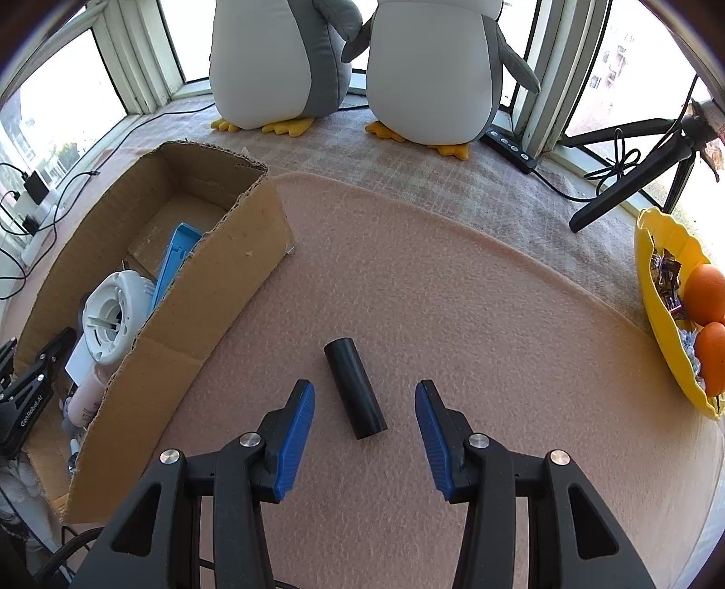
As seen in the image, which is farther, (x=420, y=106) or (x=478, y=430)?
(x=420, y=106)

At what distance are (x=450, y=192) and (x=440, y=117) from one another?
7.1 cm

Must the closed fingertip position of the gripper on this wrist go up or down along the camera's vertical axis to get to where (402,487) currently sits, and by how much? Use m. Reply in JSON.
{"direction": "down", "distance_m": 0.054}

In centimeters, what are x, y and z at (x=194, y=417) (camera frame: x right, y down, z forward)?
(-10.4, 6.3, 13.9)

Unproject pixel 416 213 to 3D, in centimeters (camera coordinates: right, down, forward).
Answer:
(3.8, -7.4, 19.2)

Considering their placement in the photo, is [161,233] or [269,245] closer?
[269,245]

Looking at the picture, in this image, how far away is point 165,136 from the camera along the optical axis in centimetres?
28.8

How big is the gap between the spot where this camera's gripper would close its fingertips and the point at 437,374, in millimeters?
45

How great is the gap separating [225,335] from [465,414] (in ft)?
0.49

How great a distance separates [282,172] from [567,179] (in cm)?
29.2

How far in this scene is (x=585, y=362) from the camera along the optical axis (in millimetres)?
147

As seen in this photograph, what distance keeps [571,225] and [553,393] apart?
15.6 cm

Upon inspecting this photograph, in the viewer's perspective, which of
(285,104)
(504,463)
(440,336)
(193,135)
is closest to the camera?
(504,463)

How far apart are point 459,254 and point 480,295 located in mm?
32

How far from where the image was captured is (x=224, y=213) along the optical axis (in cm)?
19.4

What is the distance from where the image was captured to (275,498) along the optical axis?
2.40 inches

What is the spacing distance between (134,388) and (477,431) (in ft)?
0.58

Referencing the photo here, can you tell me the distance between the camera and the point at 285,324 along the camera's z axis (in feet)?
0.53

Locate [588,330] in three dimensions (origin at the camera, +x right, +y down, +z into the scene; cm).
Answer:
(16.3, 1.1, 15.5)

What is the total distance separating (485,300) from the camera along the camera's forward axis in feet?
0.54

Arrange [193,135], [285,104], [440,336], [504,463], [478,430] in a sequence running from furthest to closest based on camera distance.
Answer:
[193,135] > [285,104] > [440,336] > [478,430] > [504,463]

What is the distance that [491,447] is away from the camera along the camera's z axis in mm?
71

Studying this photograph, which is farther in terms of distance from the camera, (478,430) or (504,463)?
(478,430)

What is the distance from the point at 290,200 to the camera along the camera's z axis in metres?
0.20

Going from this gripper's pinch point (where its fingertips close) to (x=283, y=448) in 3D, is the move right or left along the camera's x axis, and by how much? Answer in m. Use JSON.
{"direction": "left", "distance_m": 0.025}

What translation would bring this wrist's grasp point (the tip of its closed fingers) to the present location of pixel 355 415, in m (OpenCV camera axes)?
(-0.006, 0.013, 0.003)

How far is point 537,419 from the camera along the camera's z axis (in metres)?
0.14
